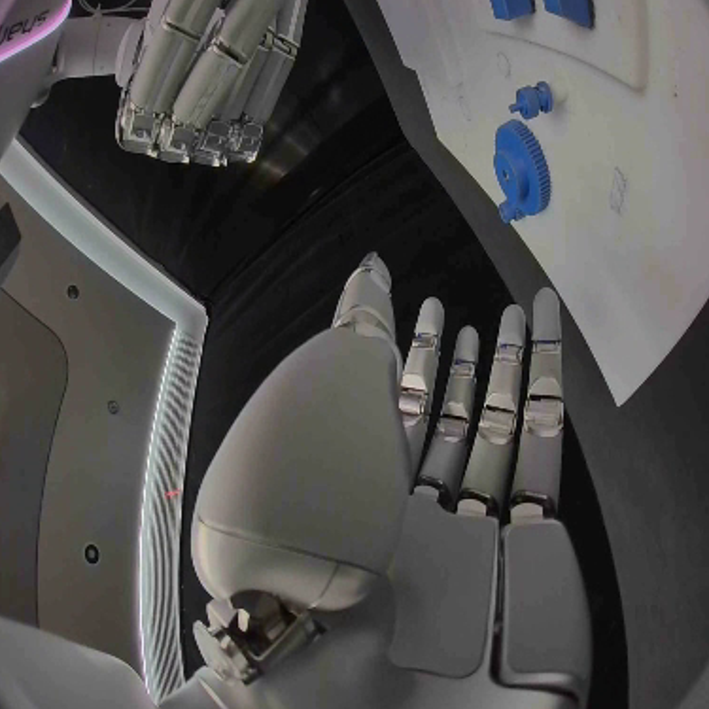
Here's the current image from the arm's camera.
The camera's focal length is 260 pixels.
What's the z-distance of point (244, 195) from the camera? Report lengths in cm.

~104.5 centimeters

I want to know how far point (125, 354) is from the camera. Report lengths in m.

~0.959 meters

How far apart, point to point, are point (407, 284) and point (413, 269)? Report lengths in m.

~0.044 meters

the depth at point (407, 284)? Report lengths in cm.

~74.7 centimeters

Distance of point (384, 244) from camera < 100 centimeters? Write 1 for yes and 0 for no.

1

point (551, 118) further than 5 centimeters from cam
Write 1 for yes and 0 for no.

1

